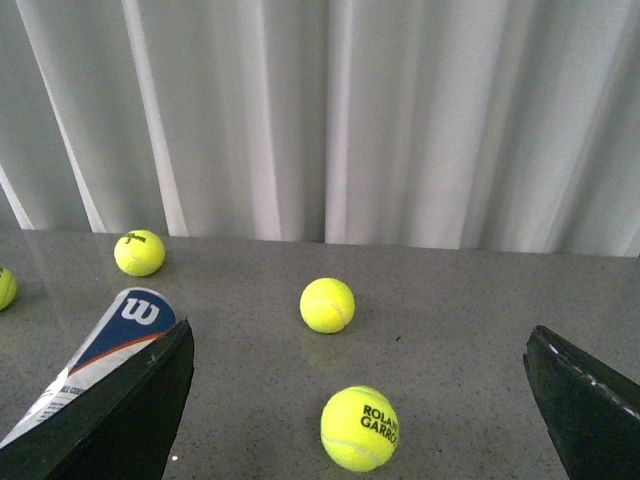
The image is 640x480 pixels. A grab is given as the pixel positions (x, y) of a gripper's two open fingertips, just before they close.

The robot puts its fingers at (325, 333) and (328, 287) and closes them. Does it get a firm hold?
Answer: Yes

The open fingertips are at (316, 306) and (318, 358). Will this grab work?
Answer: No

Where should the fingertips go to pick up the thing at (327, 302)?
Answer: [[298, 295], [354, 324]]

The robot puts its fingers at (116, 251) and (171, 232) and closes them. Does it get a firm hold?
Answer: No

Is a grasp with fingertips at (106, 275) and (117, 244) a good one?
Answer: No

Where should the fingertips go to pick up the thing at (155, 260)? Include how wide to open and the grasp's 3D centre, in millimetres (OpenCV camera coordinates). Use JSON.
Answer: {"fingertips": [[110, 259], [168, 250]], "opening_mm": 81, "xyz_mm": [-270, 15, 594]}

